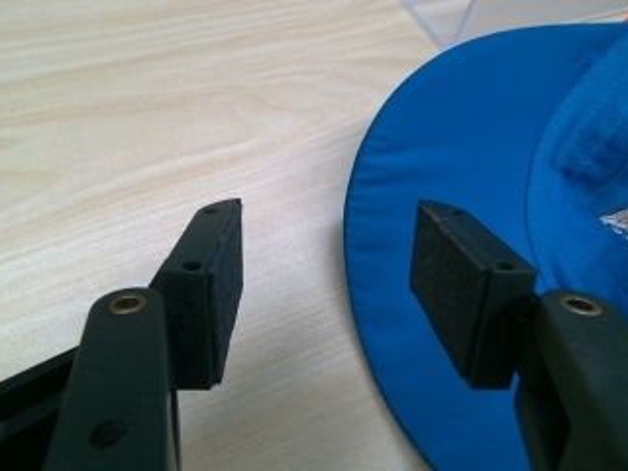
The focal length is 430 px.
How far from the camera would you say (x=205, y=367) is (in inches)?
3.15

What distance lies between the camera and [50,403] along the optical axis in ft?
0.212

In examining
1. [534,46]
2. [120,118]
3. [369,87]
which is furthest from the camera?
[369,87]

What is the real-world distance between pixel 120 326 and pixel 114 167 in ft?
0.345

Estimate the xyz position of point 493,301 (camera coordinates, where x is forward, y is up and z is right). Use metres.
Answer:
(0.076, -0.012, 0.032)

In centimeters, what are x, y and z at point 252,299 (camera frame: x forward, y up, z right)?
(13.6, -2.0, -2.0)

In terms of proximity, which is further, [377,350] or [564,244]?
[564,244]

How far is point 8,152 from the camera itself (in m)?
0.151

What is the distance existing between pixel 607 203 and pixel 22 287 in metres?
0.208

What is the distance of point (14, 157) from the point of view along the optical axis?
0.492 ft

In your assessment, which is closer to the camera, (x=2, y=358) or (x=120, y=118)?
(x=2, y=358)

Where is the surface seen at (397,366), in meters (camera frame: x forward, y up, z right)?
(0.128, -0.039, 0.025)

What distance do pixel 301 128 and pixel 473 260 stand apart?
0.111 metres

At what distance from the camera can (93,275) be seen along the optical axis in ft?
0.436

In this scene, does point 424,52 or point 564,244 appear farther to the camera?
point 424,52

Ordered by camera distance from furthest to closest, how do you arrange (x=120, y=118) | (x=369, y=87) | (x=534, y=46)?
(x=369, y=87) → (x=120, y=118) → (x=534, y=46)

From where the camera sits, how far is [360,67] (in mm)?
196

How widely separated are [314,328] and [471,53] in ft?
0.331

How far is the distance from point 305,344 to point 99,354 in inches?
3.08

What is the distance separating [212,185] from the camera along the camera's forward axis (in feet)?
0.508

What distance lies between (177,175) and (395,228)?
0.264ft

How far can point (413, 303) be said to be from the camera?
0.135 meters

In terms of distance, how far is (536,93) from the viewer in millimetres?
148
